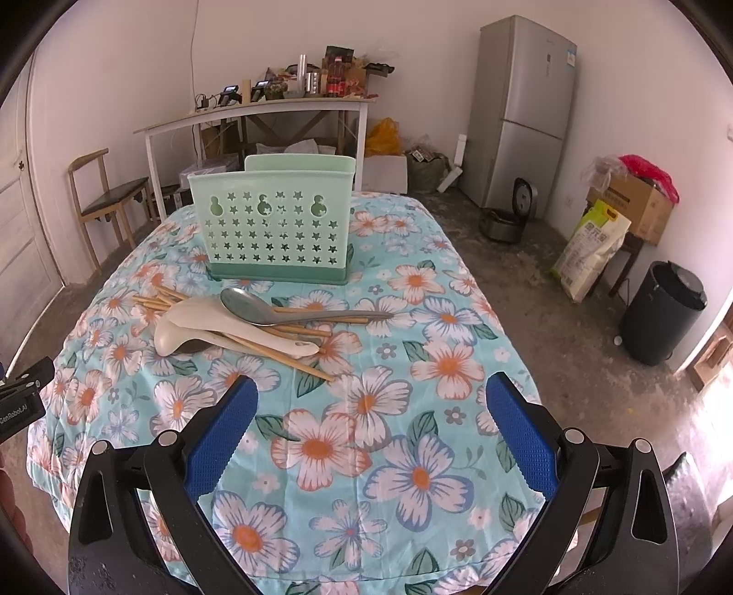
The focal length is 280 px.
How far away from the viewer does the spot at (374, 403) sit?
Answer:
205 millimetres
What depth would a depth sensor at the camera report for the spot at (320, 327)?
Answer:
264 millimetres
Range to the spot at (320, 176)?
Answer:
236 millimetres
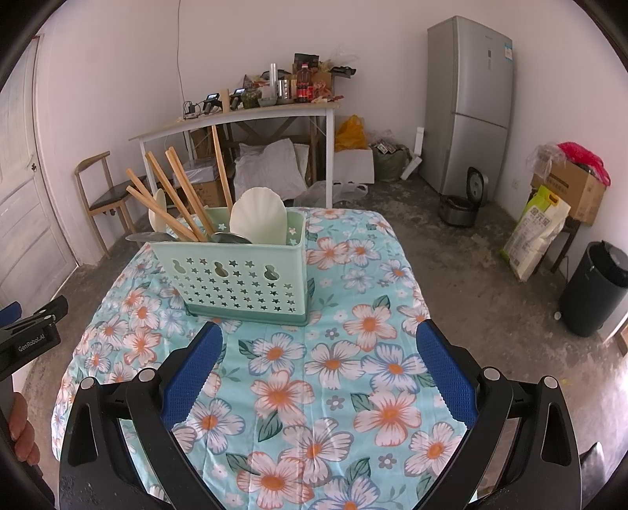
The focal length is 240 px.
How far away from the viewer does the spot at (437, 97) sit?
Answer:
1481 millimetres
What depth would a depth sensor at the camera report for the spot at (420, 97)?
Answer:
1699 millimetres
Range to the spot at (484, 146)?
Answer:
1419 millimetres
